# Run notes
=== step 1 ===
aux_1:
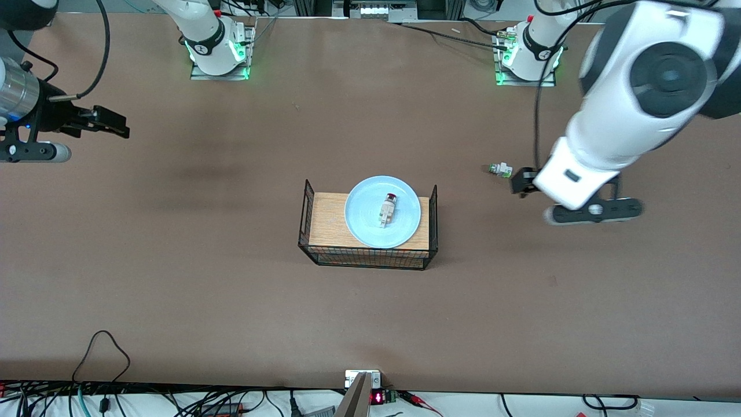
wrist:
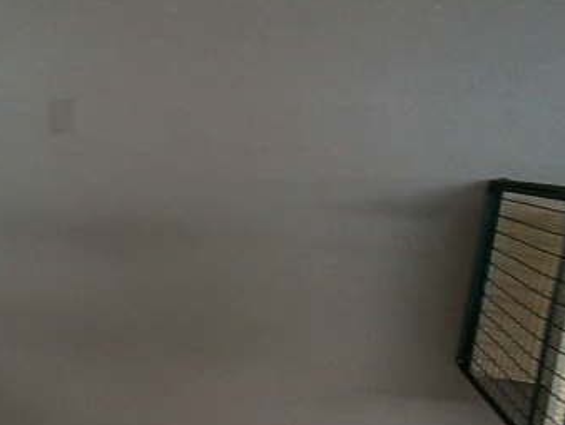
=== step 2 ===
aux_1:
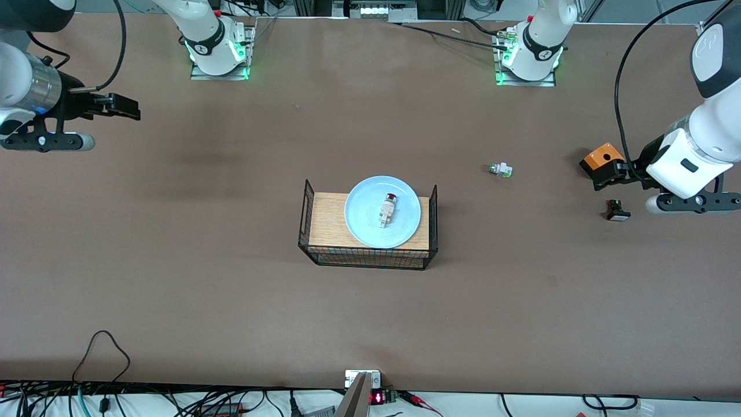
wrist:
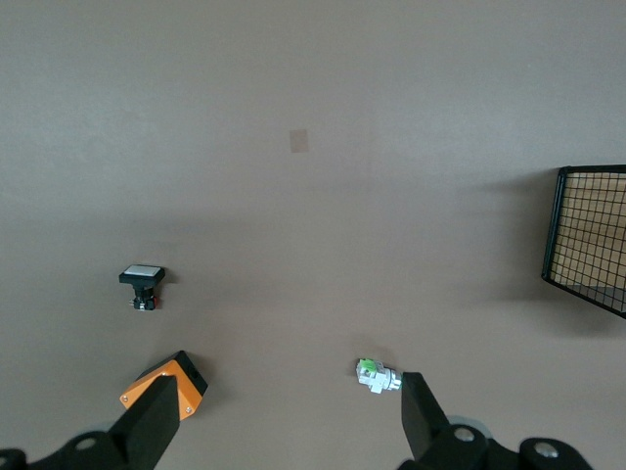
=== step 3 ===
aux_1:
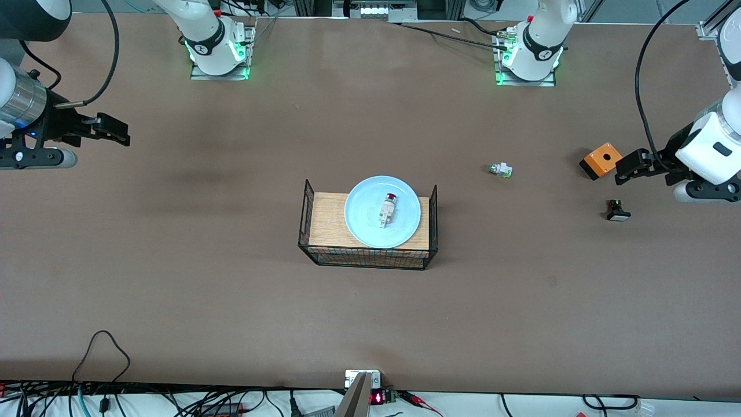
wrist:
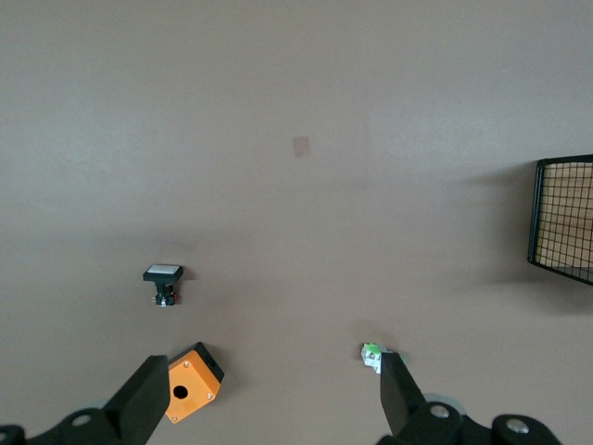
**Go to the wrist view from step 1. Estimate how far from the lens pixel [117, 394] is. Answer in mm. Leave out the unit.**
557

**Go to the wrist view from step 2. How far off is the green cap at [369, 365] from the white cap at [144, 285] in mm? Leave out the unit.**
329

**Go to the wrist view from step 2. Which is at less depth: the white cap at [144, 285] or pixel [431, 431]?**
pixel [431, 431]

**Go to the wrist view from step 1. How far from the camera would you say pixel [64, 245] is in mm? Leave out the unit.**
544

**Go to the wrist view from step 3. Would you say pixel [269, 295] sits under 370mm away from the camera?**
no

